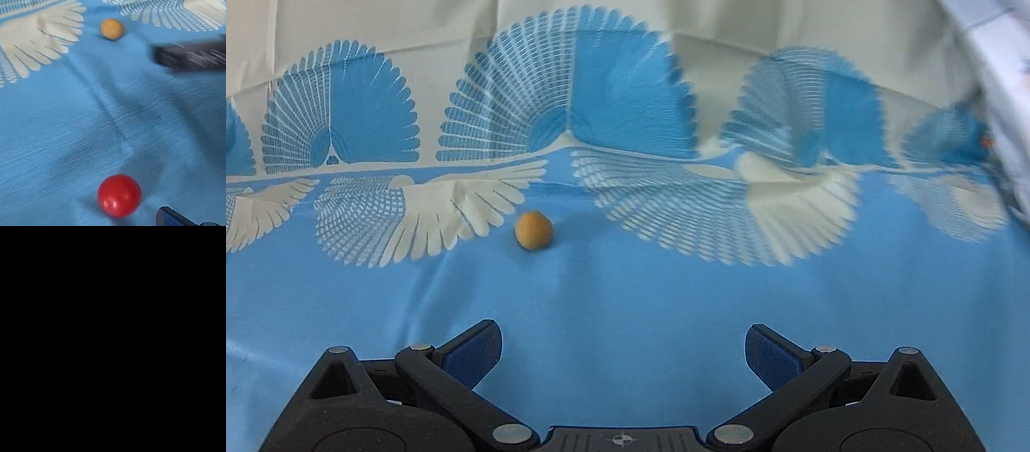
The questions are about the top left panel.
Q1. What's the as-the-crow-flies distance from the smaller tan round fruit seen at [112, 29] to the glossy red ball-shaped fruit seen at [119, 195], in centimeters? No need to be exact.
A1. 20

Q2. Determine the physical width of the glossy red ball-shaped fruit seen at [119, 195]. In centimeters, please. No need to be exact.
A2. 3

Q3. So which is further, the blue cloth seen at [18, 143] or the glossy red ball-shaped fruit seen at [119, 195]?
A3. blue cloth

